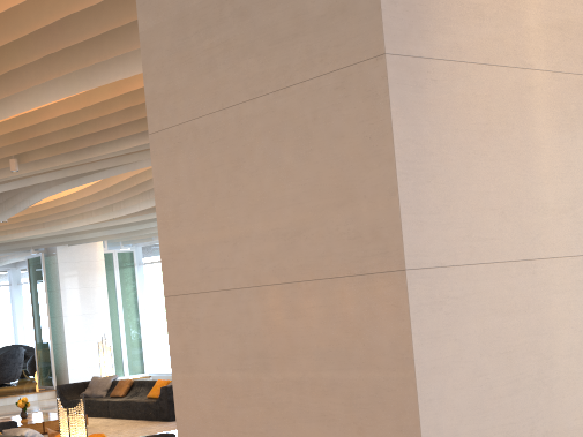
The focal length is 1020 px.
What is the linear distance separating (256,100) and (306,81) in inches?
9.8

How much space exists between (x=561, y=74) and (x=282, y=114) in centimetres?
98

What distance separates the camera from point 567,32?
363 centimetres

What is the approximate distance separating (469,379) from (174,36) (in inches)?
65.3

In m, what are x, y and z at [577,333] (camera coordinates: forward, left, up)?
(3.48, -0.96, -0.39)

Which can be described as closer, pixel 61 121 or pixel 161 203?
pixel 161 203

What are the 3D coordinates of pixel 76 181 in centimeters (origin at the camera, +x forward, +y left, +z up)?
(1313, 276, 47)

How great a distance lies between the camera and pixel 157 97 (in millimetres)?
3892

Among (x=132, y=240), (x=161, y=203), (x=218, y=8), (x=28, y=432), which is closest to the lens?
(x=218, y=8)

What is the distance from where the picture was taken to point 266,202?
11.2 feet

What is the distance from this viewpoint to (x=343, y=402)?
10.4ft

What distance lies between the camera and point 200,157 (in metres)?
3.70

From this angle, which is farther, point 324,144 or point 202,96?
point 202,96

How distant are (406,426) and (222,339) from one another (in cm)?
90

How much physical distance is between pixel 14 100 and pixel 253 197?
5285mm

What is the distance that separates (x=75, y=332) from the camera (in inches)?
927

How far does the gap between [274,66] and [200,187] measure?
568 millimetres

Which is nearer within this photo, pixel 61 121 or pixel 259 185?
pixel 259 185

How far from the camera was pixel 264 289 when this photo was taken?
344 centimetres

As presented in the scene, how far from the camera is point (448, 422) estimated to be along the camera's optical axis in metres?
3.01

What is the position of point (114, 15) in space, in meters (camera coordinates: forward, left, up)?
(6.69, 1.14, 1.30)

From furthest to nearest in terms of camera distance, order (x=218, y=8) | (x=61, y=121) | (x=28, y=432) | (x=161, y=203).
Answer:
(x=28, y=432) → (x=61, y=121) → (x=161, y=203) → (x=218, y=8)

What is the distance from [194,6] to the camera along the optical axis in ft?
12.1
